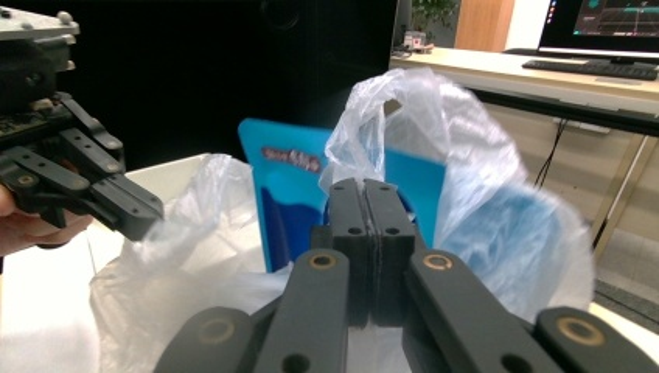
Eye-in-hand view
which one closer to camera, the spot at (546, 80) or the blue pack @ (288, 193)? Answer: The blue pack @ (288, 193) is nearer the lens.
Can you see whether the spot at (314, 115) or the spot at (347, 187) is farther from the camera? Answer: That's the spot at (314, 115).
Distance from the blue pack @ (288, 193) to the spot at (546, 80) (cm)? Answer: ~134.1 cm
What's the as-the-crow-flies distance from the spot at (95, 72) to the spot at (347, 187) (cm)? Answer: 136.5 cm
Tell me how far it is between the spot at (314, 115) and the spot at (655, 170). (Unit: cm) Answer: I'd say 134.1 cm.
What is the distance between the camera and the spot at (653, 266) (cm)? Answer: About 131.2 cm from the camera.
